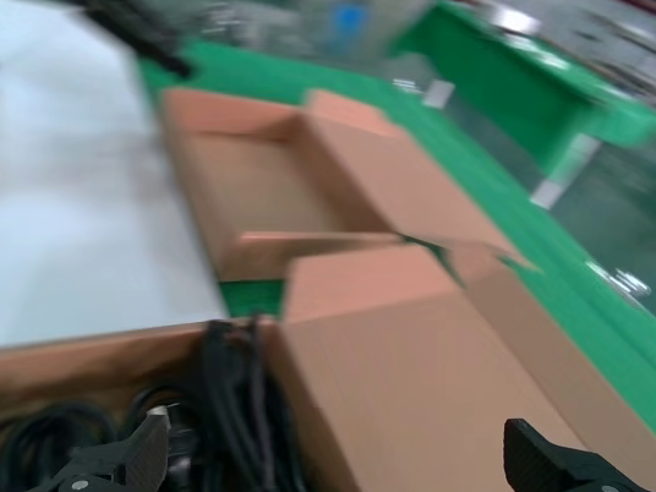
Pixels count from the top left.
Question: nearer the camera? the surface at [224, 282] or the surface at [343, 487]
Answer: It looks like the surface at [343, 487] is nearer.

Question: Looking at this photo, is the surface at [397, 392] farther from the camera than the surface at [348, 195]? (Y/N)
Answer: N

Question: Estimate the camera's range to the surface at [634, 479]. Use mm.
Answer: Looks like 328 mm.

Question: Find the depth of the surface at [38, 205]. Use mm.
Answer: 405 mm.

